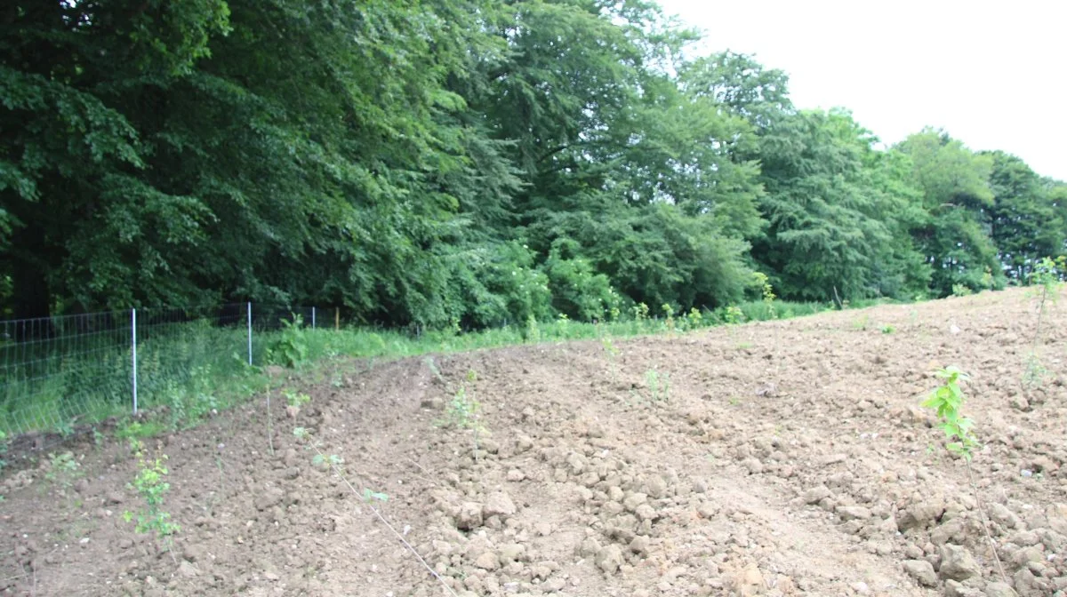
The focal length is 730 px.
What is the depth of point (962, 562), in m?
3.402
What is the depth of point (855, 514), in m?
3.931
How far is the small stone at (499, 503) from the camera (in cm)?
443.0
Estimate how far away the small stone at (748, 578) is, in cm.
333.2
